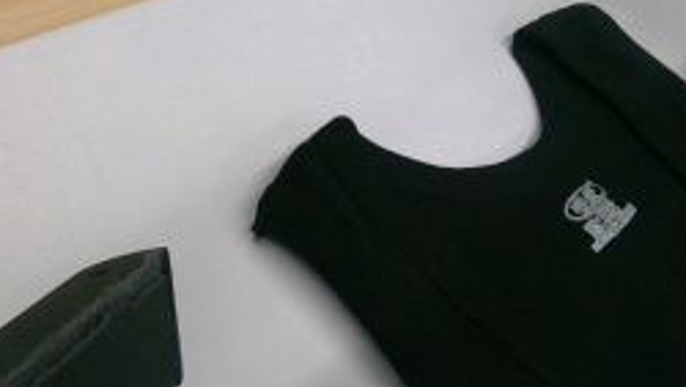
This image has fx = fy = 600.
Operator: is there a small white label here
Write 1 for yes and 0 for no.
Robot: 1
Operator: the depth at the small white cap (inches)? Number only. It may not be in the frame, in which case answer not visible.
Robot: not visible
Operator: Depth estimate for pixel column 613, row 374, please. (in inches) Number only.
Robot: 7.2
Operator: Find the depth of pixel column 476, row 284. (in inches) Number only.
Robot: 7.7
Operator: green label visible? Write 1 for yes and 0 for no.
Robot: 0
